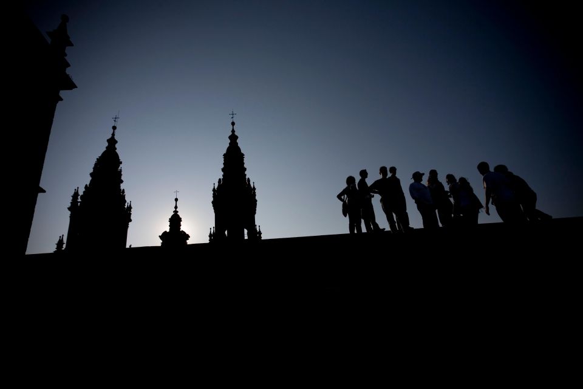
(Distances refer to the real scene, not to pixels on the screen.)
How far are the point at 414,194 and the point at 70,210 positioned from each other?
37.0m

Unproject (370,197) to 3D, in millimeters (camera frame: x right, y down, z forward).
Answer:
(2131, 90, 7016)

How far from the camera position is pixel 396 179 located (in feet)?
22.5

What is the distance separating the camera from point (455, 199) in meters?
6.96

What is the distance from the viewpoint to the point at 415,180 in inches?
271

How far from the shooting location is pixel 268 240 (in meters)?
5.08

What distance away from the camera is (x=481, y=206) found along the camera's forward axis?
682 cm

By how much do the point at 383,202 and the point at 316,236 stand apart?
2.59 metres

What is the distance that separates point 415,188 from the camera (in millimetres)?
6703

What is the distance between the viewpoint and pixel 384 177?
6988mm

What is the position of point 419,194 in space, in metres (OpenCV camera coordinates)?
(3.27, 0.01, 6.64)

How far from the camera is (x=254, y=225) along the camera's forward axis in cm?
3098

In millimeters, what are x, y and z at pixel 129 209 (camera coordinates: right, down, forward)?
(-21209, 1942, 34062)

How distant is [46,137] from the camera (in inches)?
369
